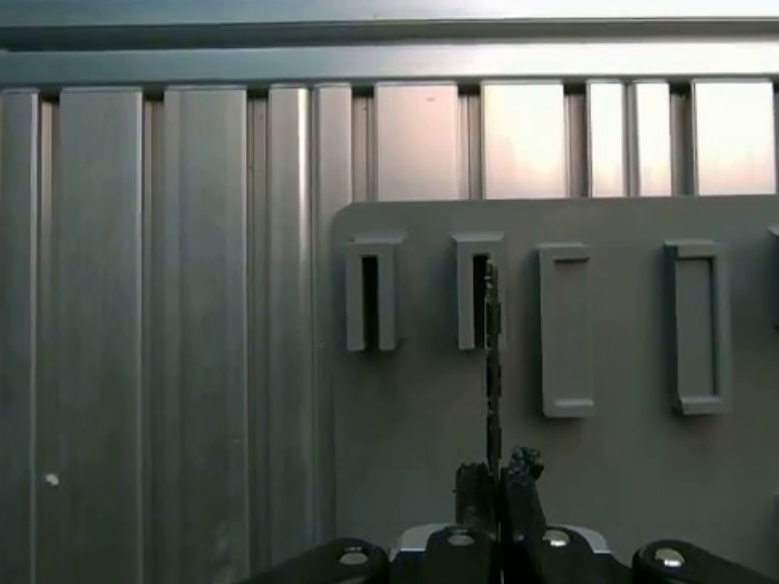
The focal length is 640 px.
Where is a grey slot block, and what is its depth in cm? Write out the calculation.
Location: (568, 382)
Edge pixels: (562, 245), (569, 417)
Apparent size = sqrt((569 - 562)^2 + (417 - 245)^2) = 172 px
Real size ≈ 5.8 cm
Depth = focal length * real size / apparent size = 640 * 5.8 / 172 = 21.6 cm
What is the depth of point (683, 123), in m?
0.242
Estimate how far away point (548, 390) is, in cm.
21.7
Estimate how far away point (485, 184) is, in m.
0.235
